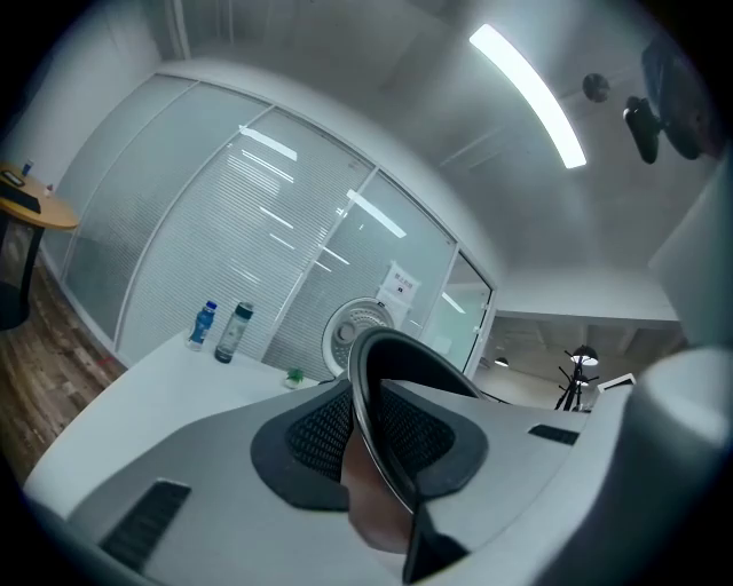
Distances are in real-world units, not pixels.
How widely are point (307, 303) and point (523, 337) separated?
5.50 metres

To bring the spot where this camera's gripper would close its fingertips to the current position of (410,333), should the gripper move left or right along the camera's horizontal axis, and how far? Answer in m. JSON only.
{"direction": "right", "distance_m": 0.387}

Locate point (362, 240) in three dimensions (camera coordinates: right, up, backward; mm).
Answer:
(-22, 411, -1268)

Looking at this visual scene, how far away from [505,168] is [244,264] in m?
2.65

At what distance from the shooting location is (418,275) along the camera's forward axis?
1482 mm

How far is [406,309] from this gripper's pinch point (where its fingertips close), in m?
1.36

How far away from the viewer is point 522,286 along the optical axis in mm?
1820

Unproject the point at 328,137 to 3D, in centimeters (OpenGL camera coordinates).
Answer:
(-31.3, 132.9, -114.3)

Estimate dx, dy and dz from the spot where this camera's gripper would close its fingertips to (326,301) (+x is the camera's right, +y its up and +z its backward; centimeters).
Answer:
(-27.1, 1.1, -106.1)

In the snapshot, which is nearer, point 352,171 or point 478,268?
point 352,171

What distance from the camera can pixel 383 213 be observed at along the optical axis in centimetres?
134.1

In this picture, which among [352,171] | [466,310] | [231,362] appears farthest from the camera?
[466,310]

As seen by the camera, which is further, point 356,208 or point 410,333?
point 410,333

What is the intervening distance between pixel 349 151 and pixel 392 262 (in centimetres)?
103.6

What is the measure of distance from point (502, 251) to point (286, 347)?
2.85m

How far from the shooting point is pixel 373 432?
91 millimetres

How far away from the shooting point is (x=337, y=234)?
119.1 cm

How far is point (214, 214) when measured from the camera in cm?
85.6

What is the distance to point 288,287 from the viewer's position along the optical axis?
41.84 inches

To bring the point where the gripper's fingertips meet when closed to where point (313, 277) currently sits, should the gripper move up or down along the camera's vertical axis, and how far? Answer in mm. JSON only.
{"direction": "up", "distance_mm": 173}

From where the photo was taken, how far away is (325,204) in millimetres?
1152

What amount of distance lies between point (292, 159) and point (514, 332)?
580.9cm

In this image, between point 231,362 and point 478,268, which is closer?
point 231,362

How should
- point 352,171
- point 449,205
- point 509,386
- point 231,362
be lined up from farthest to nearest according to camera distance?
point 509,386
point 449,205
point 352,171
point 231,362

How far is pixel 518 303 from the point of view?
177.3 cm

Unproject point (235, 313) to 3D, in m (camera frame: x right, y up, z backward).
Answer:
(-0.496, -0.067, -0.570)

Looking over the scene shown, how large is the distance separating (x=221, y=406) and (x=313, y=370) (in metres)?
0.82
